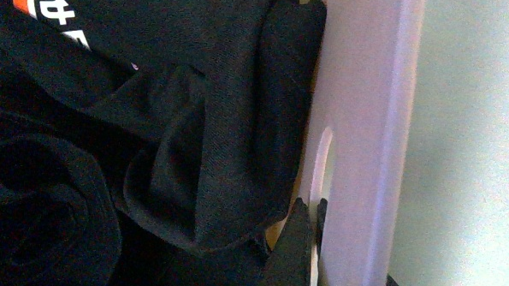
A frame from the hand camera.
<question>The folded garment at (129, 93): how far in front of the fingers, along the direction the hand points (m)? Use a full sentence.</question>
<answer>For the fingertips to be even with the folded garment at (129, 93), the arm must advance 0.121 m.</answer>
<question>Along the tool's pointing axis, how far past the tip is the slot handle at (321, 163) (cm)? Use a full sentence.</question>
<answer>The approach depth from the fingertips to the slot handle at (321, 163) is about 0.6 cm.</answer>
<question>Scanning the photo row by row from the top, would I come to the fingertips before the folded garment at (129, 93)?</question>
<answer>No.</answer>
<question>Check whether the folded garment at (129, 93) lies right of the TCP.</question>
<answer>no</answer>
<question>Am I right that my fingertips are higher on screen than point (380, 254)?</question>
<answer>Yes.</answer>
